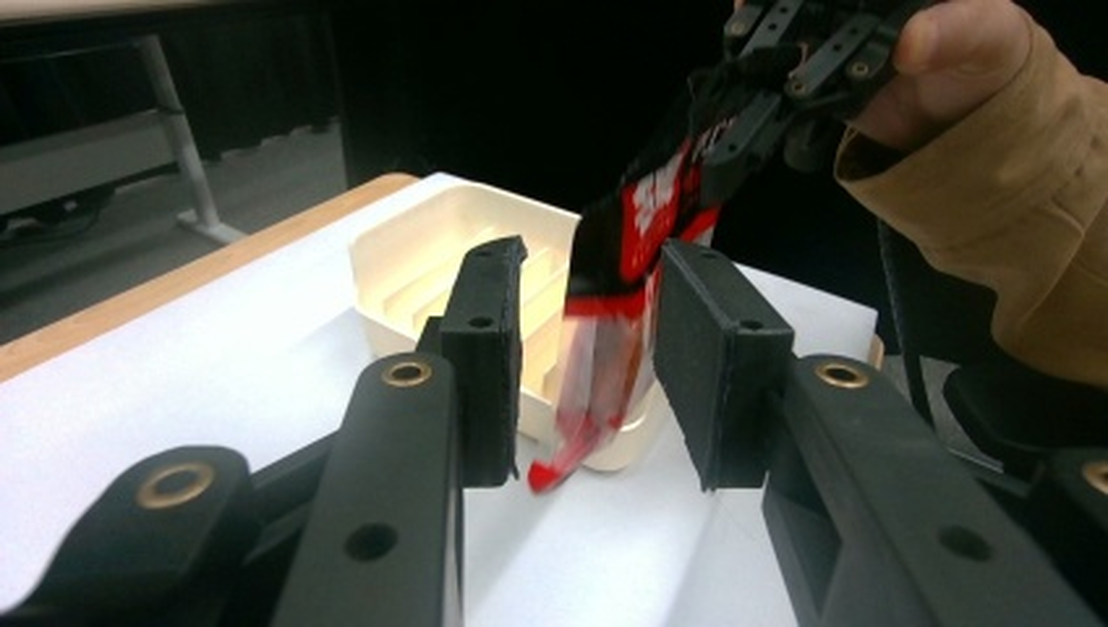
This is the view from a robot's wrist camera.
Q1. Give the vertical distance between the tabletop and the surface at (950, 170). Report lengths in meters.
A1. about 0.195 m

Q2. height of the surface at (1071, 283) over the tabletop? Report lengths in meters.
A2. about 0.143 m

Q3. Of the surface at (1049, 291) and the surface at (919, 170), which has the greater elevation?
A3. the surface at (919, 170)

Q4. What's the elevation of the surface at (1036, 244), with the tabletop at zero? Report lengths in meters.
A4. about 0.163 m

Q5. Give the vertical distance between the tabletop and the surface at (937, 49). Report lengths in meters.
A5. about 0.253 m

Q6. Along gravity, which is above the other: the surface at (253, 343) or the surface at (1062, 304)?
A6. the surface at (1062, 304)

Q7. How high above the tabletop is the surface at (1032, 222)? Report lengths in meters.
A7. about 0.174 m

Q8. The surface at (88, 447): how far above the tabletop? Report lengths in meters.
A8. about 0.000 m

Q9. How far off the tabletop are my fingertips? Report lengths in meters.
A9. about 0.225 m

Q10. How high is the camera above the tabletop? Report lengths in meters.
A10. about 0.284 m

